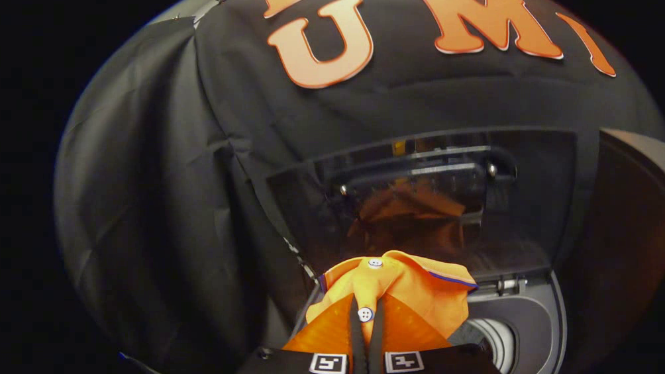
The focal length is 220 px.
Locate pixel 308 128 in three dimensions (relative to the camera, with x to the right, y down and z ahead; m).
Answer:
(-0.078, -0.213, 0.662)

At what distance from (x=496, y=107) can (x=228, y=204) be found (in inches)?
32.66

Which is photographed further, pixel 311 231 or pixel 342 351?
pixel 311 231

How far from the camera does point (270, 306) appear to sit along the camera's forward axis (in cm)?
72.0

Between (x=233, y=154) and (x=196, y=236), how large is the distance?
326 mm

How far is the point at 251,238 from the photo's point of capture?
2.417ft

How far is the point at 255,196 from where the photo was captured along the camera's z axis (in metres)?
0.746

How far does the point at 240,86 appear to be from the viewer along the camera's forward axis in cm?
63.2

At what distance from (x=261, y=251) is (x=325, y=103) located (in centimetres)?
62.6

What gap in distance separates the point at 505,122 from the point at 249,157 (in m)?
0.764

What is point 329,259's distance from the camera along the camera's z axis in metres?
0.301

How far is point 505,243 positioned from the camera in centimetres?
18.3

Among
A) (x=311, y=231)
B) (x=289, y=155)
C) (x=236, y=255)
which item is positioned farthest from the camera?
(x=289, y=155)

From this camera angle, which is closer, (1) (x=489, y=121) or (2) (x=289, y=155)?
(1) (x=489, y=121)

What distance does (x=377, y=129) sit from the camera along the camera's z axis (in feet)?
1.853

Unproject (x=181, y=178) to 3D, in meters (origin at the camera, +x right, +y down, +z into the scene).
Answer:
(-0.464, -0.044, 0.547)

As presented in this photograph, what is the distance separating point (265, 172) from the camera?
0.743 m
